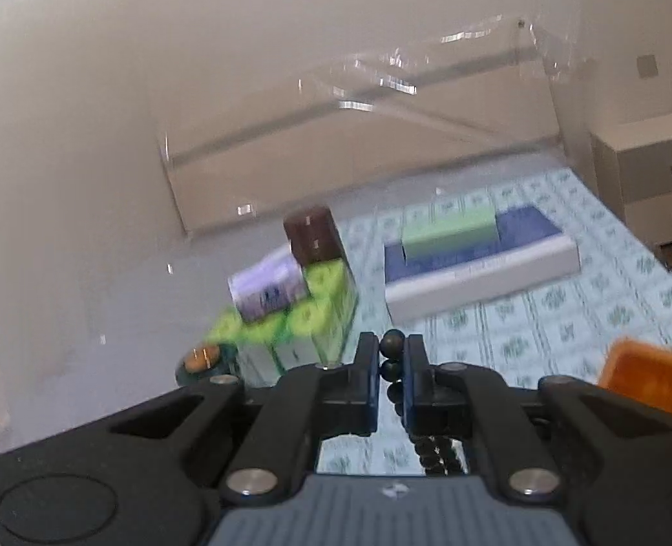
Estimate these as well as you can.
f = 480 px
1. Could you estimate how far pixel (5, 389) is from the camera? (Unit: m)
approx. 1.04 m
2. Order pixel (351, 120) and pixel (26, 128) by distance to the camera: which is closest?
pixel (26, 128)
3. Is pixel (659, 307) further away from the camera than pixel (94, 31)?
no
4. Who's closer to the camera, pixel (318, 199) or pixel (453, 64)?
pixel (453, 64)
